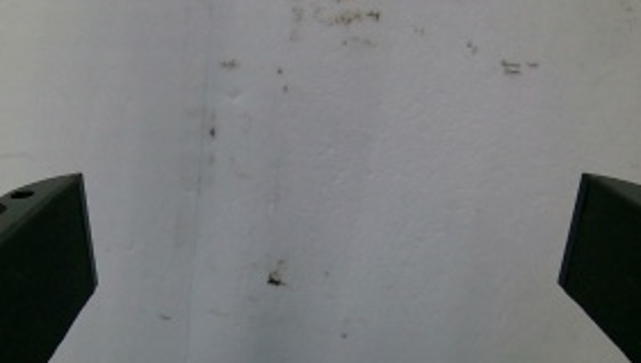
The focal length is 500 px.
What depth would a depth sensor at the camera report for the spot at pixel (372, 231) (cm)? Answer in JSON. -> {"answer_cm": 23.4}
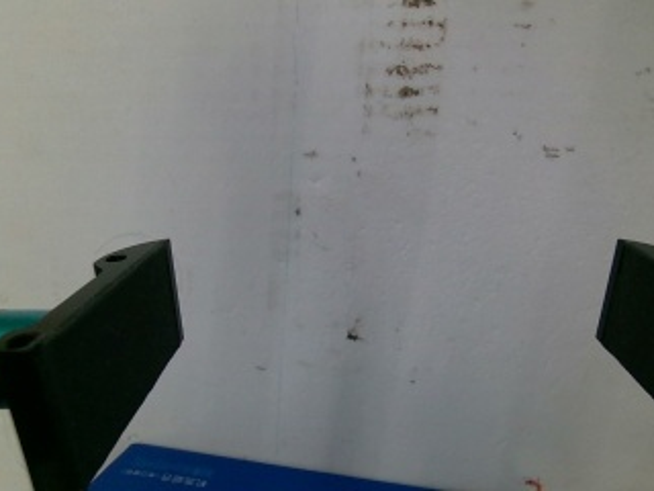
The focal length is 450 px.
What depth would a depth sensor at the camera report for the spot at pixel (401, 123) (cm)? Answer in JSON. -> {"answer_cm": 23.3}
